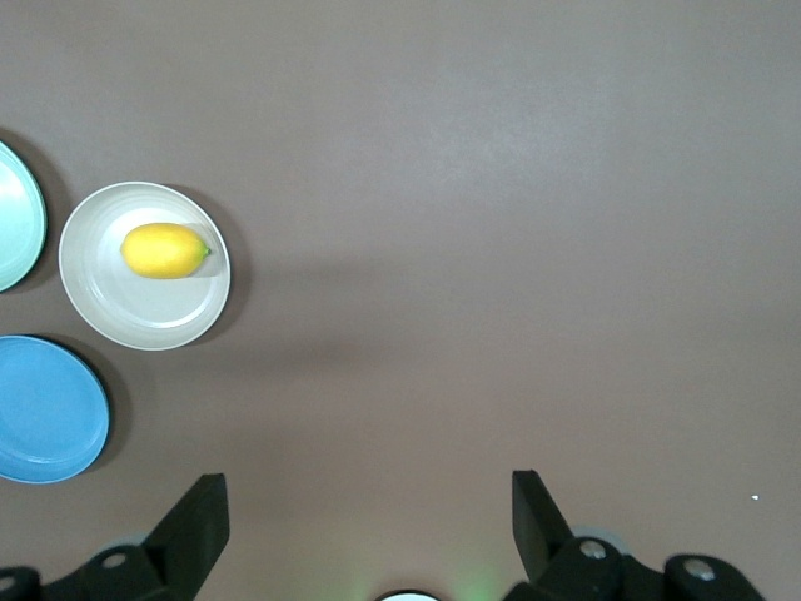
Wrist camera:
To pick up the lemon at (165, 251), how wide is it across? Around 6.0 cm
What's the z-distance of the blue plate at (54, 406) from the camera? Around 61.8 cm
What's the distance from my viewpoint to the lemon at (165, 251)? Around 51.3 cm
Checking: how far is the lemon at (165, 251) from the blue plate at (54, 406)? Around 29.2 cm
